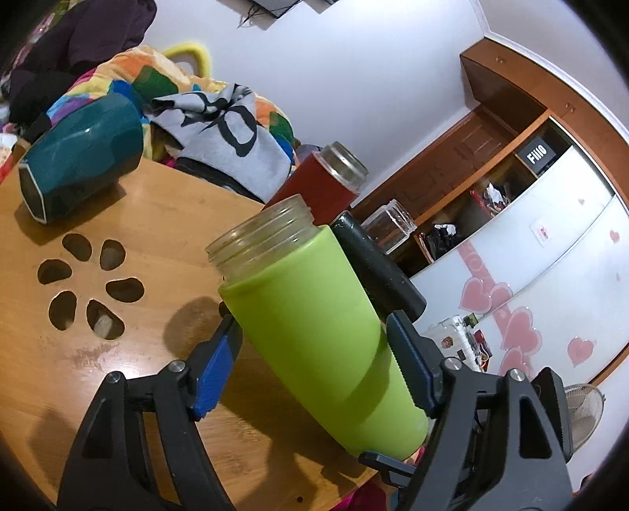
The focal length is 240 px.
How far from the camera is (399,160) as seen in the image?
2424 millimetres

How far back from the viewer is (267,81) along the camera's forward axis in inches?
52.86

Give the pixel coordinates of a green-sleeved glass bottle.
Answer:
[315,326]

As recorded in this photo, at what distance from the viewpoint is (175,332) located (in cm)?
12.8

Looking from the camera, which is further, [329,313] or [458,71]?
[458,71]

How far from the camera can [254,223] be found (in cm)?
9.3

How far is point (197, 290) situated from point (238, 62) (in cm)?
166.9

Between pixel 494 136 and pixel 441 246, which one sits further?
pixel 494 136

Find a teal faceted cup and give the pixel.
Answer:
(82, 157)

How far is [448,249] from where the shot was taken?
1492 mm

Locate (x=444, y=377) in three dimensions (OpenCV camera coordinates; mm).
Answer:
(45, 43, 68)

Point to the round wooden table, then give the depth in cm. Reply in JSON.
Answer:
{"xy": [157, 220], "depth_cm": 17.0}

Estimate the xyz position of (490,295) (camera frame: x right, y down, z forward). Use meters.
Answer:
(1.027, 0.241, 1.131)

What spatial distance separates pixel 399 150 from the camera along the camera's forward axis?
7.528ft

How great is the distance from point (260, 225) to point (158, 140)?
42.4 cm

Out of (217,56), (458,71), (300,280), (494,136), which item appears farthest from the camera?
(494,136)

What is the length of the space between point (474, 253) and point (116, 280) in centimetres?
157.8

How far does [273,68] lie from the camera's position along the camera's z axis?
4.171ft

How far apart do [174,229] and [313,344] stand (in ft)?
0.511

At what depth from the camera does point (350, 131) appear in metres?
1.931
